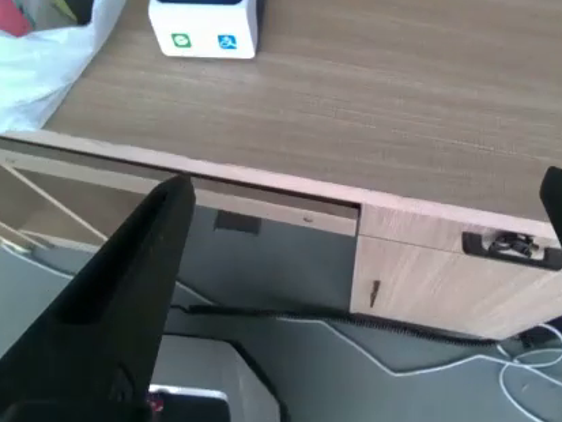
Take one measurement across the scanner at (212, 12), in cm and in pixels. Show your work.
Actual size ≈ 11.2 cm
Edge pixels: (149, 12), (263, 12)
Apparent size = 263 - 149 = 114 px
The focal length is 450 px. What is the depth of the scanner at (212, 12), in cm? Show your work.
Distance = focal length * actual size / apparent size = 450 * 11.2 / 114 = 44.2 cm
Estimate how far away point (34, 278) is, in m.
1.134
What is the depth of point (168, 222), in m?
0.103
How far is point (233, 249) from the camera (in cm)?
115.0
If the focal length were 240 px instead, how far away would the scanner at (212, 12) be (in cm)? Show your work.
Distance = focal length * actual size / apparent size = 240 * 11.2 / 114 = 23.6 cm
